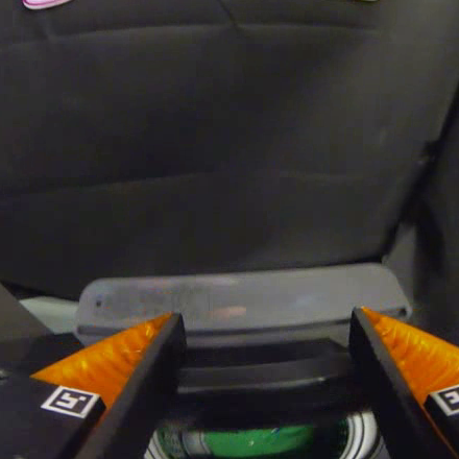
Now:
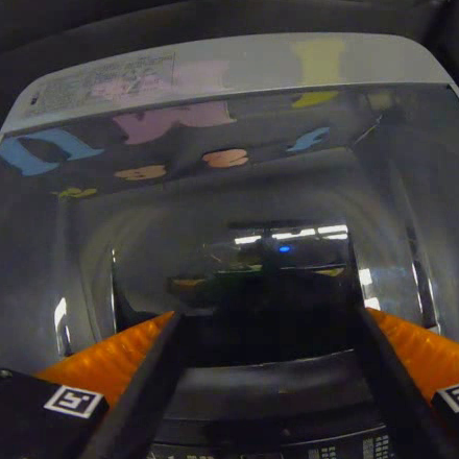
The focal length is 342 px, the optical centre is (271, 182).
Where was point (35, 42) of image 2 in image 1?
[62, 188]
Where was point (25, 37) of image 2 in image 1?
[53, 182]
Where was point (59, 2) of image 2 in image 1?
[87, 159]
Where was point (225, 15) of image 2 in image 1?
[234, 186]
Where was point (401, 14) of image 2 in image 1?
[388, 177]
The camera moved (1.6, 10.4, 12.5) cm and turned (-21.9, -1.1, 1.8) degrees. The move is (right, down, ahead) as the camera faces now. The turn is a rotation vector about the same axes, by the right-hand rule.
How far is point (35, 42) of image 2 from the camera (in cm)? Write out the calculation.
Match in image 1: (62, 188)
Lens distortion: too large to triangulate
Depth: about 51.3 cm
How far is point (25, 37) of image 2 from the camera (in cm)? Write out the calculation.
Match in image 1: (53, 182)
Lens distortion: too large to triangulate
Depth: about 49.2 cm
